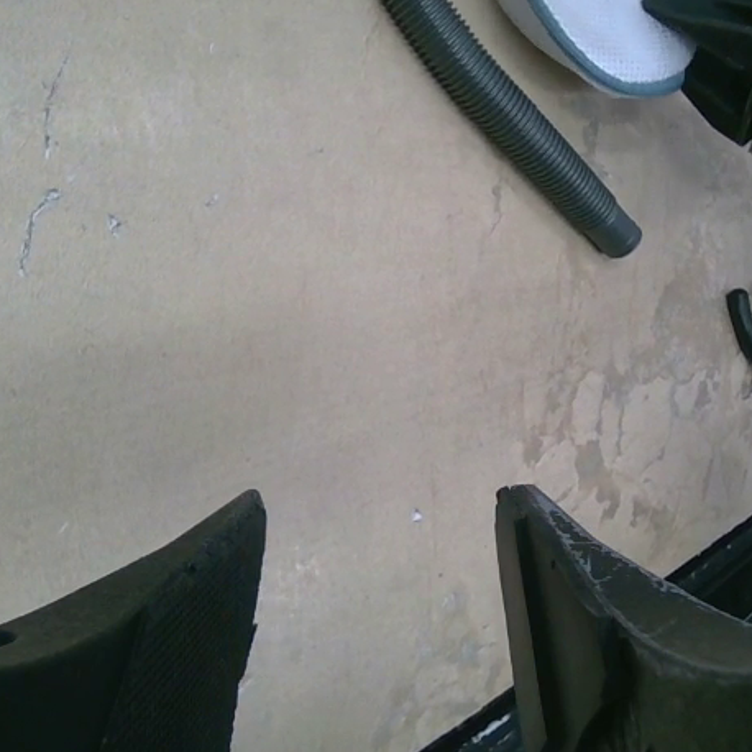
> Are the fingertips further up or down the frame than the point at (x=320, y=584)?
Up.
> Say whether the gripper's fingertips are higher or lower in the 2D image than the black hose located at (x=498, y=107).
Lower.
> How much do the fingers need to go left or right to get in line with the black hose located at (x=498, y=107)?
Right by 4.0 centimetres.
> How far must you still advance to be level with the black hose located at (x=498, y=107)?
23.6 centimetres.
